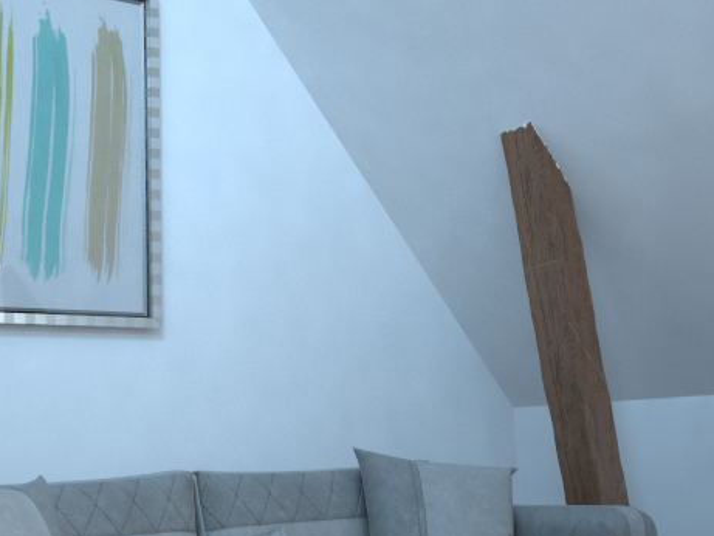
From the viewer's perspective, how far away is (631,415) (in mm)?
5289

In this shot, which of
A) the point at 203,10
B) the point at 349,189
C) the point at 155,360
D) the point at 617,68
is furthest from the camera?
the point at 349,189

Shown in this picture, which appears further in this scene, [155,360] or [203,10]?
[203,10]

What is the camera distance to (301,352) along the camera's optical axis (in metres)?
5.05

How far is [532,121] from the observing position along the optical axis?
184 inches

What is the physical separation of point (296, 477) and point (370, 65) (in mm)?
1562

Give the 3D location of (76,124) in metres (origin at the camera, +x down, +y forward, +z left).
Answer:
(-0.47, 4.50, 0.93)

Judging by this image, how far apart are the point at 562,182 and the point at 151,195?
4.64ft

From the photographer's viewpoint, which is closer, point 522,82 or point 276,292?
point 522,82

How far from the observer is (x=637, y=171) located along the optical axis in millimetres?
4544

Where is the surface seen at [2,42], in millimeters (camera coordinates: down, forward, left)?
(-725, 4356, 1144)

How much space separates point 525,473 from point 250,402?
4.52ft

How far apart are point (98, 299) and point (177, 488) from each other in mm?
847

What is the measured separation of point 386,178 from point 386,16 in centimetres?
77

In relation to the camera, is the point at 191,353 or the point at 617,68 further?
the point at 191,353

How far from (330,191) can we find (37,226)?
1.28 metres

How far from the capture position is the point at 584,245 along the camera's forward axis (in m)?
4.91

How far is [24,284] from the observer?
4.31 meters

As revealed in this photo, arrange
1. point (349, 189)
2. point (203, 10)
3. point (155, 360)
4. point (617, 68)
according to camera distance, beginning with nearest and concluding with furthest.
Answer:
point (617, 68)
point (155, 360)
point (203, 10)
point (349, 189)

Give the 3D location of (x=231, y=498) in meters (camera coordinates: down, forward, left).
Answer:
(0.66, 4.02, 0.36)

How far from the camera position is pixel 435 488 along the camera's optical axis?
421cm

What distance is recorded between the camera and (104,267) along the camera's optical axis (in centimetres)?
451

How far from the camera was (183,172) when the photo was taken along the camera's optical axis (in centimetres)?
480
